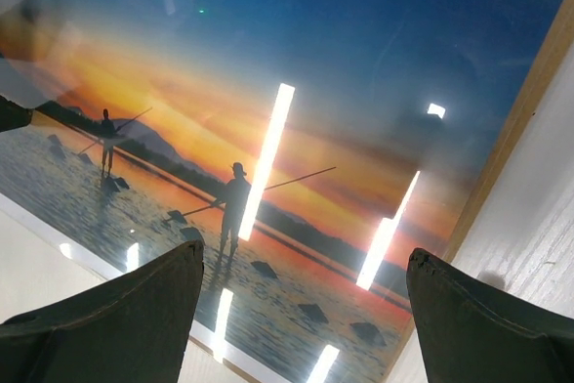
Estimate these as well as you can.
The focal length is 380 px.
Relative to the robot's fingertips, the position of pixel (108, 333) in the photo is lower.
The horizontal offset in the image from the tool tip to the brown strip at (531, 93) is 95 mm to the right.
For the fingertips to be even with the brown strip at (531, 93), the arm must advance 56 mm.
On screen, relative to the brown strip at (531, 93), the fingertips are lower.
